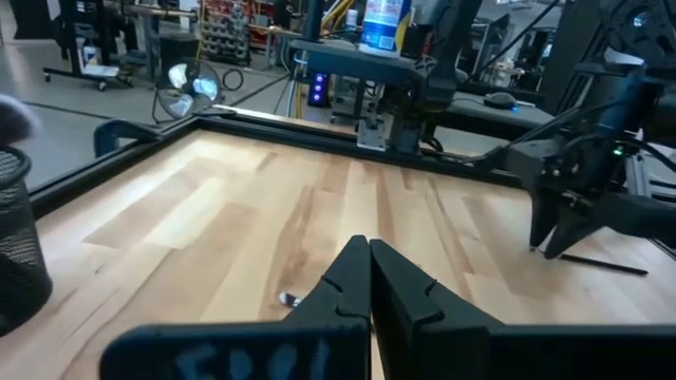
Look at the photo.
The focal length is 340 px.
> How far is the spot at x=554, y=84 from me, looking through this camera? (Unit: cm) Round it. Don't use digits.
three hundred fifty-six centimetres
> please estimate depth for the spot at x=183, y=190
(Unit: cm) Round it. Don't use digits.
forty centimetres
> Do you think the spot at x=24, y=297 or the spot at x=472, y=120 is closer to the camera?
the spot at x=24, y=297
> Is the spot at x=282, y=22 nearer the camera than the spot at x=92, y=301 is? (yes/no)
no
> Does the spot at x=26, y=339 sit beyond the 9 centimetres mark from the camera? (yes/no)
yes
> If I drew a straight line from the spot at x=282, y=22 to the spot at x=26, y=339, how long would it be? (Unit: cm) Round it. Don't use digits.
five hundred forty-four centimetres
